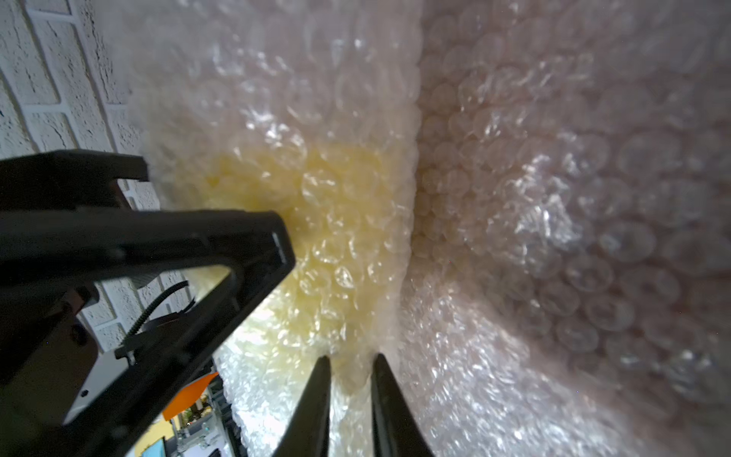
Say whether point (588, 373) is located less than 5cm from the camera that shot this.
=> No
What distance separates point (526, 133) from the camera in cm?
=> Around 7.1cm
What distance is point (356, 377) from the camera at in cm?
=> Around 9.8cm
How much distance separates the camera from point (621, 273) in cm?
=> Around 6.5cm
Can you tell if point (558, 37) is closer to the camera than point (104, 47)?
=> Yes
